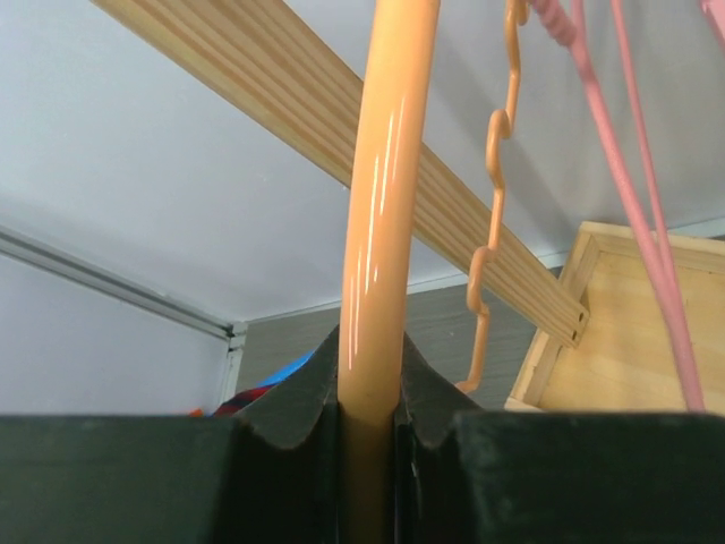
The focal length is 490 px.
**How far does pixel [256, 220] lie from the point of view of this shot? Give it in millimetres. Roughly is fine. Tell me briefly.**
The distance between the lens and pixel [256, 220] is 637mm.

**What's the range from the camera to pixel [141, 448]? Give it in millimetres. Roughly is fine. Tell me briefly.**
Relative to the camera, pixel [141, 448] sits at a depth of 33mm.

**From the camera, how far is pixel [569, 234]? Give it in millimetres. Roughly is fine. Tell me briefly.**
The z-distance from the camera to pixel [569, 234] is 594mm.

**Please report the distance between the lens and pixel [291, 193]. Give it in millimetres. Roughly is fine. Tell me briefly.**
The distance from the camera to pixel [291, 193] is 577mm.

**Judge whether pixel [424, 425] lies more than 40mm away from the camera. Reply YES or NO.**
YES.

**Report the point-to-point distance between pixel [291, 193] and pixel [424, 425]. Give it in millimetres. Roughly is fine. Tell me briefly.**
The vector from pixel [291, 193] to pixel [424, 425] has a length of 524mm.

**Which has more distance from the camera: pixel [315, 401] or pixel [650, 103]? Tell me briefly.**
Comparing how far pixel [650, 103] and pixel [315, 401] are from the camera, the farther is pixel [650, 103].

